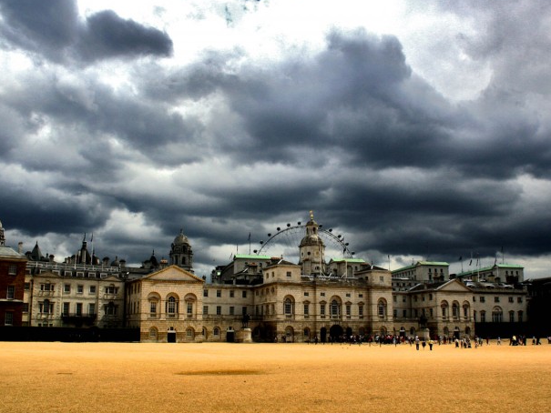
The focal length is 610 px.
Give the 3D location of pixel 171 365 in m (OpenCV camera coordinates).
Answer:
(-6.50, 9.99, 38.33)

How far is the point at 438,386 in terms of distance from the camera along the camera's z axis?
26.5m

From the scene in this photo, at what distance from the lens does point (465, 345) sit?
7619 centimetres

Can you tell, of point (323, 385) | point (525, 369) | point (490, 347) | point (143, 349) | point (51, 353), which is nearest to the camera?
point (323, 385)

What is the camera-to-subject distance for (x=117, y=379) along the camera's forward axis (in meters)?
28.7

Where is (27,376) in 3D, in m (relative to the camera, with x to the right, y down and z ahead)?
(-11.86, 8.17, 29.62)

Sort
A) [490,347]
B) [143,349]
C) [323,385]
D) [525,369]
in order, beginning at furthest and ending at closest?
[490,347] → [143,349] → [525,369] → [323,385]

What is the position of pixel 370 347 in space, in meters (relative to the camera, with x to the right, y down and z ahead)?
(12.33, 18.35, 78.36)

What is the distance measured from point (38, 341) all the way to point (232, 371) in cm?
5059

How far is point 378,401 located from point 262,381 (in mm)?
8206

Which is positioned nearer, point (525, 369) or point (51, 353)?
point (525, 369)

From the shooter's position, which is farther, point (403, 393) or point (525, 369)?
point (525, 369)

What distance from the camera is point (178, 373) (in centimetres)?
3259

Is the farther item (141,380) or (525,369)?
(525,369)

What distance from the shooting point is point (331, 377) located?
3015 cm

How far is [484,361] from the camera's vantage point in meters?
43.2

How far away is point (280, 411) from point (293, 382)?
8.70 meters

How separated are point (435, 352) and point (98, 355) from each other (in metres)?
32.5

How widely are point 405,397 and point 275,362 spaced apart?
20593 millimetres

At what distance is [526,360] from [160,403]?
1277 inches

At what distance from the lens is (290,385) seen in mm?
26954

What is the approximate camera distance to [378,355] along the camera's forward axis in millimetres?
54118

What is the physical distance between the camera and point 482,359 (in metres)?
45.6
